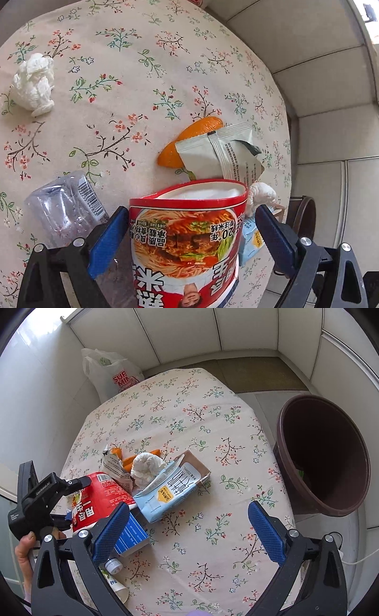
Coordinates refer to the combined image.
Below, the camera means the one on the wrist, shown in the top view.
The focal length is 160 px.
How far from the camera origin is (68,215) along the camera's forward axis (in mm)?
103

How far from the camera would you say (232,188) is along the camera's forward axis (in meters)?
0.114

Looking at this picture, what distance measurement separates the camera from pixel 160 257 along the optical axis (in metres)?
0.074

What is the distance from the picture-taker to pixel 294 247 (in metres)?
0.060

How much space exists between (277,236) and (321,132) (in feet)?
3.473

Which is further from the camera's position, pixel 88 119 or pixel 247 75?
pixel 247 75

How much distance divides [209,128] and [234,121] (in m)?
0.079

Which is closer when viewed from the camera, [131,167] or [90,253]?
[90,253]

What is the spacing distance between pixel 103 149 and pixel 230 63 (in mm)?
254

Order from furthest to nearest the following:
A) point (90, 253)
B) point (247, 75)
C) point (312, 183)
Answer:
point (312, 183) > point (247, 75) > point (90, 253)

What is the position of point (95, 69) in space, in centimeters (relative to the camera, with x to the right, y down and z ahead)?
(-9.7, -8.9, 13.2)

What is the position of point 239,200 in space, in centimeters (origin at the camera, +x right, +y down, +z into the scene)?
(2.9, 2.7, 9.0)

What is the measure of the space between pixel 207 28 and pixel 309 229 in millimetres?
670

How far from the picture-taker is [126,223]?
0.338ft

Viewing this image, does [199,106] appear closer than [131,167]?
No

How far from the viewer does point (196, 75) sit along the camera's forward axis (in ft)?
0.683

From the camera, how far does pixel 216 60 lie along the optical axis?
0.783 feet

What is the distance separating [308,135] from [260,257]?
0.927m

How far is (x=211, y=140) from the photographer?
151mm

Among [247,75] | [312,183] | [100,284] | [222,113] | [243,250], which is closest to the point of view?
[100,284]

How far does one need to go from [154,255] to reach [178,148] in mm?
95

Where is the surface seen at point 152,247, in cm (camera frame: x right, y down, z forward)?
(-2.1, 5.0, 7.7)

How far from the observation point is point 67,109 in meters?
0.115
